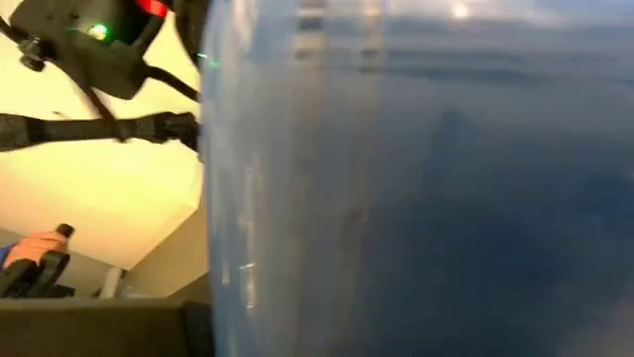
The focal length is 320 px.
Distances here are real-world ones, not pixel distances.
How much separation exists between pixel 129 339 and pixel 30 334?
11mm

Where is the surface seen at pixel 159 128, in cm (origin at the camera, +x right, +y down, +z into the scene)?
(-32.1, -10.5, 65.5)

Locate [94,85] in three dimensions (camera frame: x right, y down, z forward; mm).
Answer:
(-166, -70, 237)

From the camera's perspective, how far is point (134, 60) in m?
0.225

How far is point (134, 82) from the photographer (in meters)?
0.232

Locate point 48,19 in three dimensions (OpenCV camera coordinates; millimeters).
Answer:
(-176, -105, 209)

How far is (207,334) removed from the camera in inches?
1.56

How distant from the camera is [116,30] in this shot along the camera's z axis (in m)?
0.215

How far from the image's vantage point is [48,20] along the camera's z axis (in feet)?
0.683

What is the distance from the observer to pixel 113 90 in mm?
238

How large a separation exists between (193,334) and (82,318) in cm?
1.2

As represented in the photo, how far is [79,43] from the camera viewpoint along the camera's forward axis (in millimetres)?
209

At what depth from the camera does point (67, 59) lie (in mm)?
218

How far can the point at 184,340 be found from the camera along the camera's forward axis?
1.42 inches

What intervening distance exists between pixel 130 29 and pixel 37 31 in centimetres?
5.4
